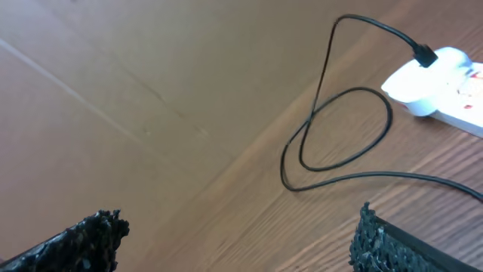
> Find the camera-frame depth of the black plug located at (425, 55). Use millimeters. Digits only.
238
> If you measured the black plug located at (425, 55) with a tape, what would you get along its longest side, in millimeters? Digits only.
23
